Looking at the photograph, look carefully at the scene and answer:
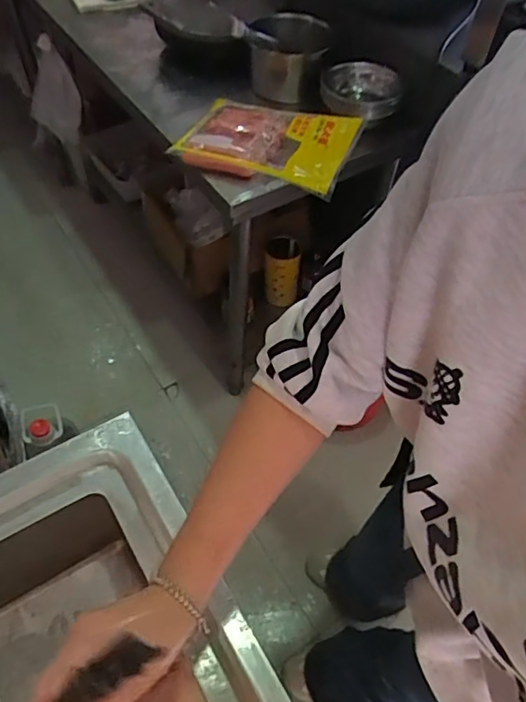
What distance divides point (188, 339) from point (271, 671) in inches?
41.02

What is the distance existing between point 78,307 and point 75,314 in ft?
0.082

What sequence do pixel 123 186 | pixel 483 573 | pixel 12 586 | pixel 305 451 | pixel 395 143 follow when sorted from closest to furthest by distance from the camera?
pixel 483 573, pixel 305 451, pixel 12 586, pixel 395 143, pixel 123 186

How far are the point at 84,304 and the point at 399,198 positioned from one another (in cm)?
149.9

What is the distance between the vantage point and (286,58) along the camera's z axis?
1.085 meters

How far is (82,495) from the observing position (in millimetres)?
626

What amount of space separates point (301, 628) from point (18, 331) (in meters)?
1.132

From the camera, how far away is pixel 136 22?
134.8 cm

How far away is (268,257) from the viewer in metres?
1.453

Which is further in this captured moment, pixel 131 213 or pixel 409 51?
pixel 131 213

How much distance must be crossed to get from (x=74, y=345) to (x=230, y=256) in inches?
23.93

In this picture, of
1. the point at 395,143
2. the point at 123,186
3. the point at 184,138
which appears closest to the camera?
the point at 184,138

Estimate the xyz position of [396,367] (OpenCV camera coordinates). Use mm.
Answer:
(90, 11, 356)

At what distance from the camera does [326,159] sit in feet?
3.085

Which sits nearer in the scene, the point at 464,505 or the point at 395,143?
the point at 464,505

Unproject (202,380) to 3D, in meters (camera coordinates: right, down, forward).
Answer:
(-0.172, 0.083, 1.507)

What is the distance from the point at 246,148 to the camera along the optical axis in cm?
94.3

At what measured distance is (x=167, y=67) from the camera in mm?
1159

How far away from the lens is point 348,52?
1.072m

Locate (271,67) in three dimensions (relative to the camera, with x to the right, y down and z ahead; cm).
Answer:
(1.7, -58.0, 108.9)

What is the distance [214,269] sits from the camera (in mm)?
1424

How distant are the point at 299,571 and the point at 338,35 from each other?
3.887 ft

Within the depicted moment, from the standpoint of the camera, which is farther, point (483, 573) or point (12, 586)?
point (12, 586)
